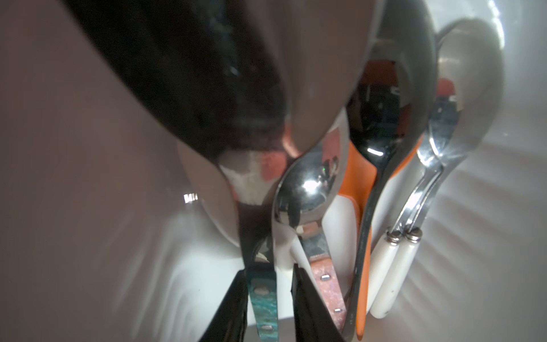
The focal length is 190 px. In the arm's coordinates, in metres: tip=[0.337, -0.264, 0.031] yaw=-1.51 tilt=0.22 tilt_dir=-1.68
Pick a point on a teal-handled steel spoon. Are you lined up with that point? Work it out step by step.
Teal-handled steel spoon: at (262, 298)
Going straight down, the gripper lands at: (271, 278)
Gap right in the image ~ -0.006 m
Gap up in the image ~ -0.003 m
Image right, in the arm's axes = (cos(yaw), sin(yaw)) = (cos(-1.51), sin(-1.51)) = (0.061, -0.998)
Image up, in the arm's axes = (-sin(yaw), cos(yaw)) = (0.998, 0.061)
Move = gap right * image right + gap up * image up = -0.006 * (0.061, -0.998) + (-0.003) * (0.998, 0.061) = (-0.003, 0.006) m
Target = tip + move = (0.337, -0.264) + (-0.003, 0.006) = (0.334, -0.258) m
Length of the move = sqrt((-0.003)**2 + 0.006**2) = 0.007 m
Lined up (within 0.02 m)? 0.007 < 0.02, so yes
